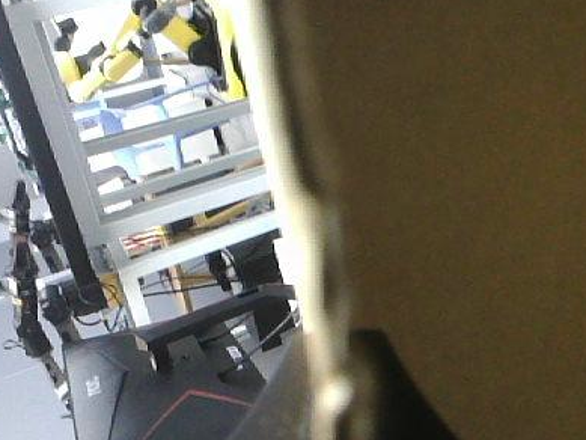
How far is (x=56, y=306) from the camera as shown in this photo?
2244mm

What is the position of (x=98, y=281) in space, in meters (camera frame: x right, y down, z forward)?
(-0.568, 0.178, 2.237)

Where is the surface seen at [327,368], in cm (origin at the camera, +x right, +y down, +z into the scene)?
(0.5, 2.0, 10.3)

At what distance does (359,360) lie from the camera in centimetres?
10.4

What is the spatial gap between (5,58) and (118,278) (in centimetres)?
70.1

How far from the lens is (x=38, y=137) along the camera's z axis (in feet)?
7.06

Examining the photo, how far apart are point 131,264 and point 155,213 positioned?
0.26 metres

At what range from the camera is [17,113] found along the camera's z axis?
6.981ft

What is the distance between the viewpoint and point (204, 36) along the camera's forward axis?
445.3 centimetres

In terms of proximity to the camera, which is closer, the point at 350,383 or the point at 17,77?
the point at 350,383

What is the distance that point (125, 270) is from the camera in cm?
227.7

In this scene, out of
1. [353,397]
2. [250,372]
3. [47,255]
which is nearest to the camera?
[353,397]

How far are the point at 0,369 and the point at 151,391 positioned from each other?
2807 mm

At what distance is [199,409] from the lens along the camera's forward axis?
1.54m

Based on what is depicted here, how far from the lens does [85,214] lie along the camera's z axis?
223.1 cm

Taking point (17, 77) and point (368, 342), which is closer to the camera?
point (368, 342)

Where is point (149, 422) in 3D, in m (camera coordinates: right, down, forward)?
(-0.284, 0.404, 1.532)

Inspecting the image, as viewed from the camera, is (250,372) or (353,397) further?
(250,372)

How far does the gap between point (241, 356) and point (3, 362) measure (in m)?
2.83

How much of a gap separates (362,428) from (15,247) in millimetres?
2424

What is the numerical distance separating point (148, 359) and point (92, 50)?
3.34m

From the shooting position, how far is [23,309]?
2.17 metres

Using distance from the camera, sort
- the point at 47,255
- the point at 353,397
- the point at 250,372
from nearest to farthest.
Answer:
the point at 353,397
the point at 250,372
the point at 47,255
